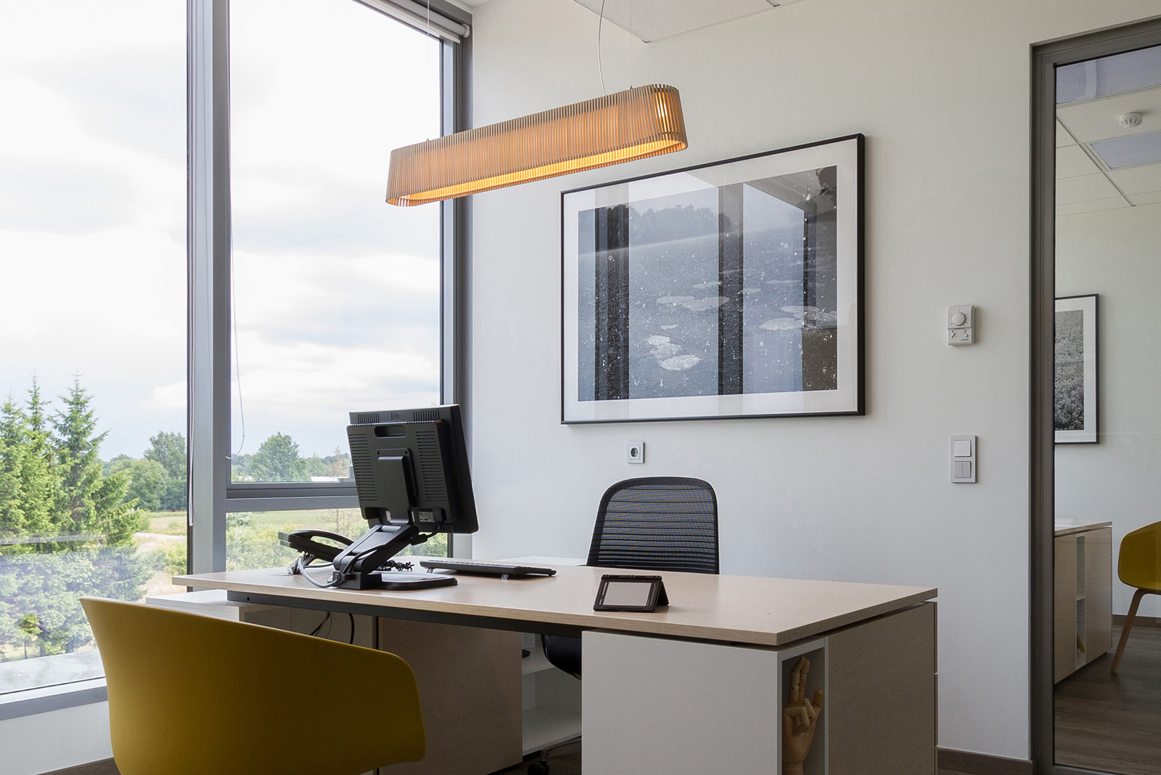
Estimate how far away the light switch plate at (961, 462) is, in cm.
319.1
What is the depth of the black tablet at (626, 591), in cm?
198.9
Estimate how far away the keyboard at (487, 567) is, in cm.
264.2
